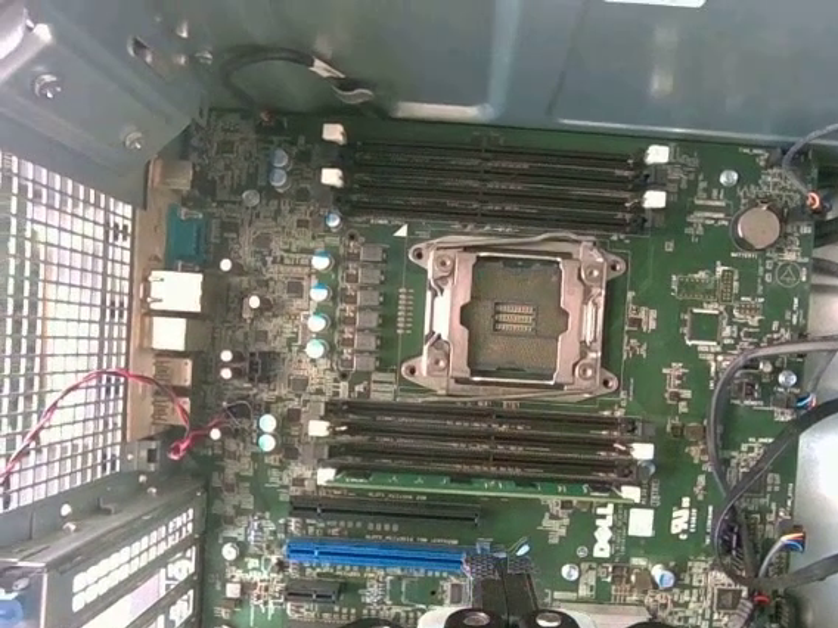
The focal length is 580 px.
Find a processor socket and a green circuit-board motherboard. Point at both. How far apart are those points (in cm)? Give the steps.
Processor socket: at (512, 302), depth ≈ 27.9 cm
Green circuit-board motherboard: at (477, 325), depth ≈ 27.8 cm
Difference across the image ≈ 2.0 cm
Depth difference = 27.9 - 27.8 = 0.1 cm
Straight-line distance = √(difference across the image² + depth difference²) = √(2.0² + 0.1²) = 2.0 cm
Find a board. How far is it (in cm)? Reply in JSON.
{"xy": [697, 298], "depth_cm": 28.2}
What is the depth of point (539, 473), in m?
0.279
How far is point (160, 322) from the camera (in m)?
0.252
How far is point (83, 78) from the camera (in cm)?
17.5
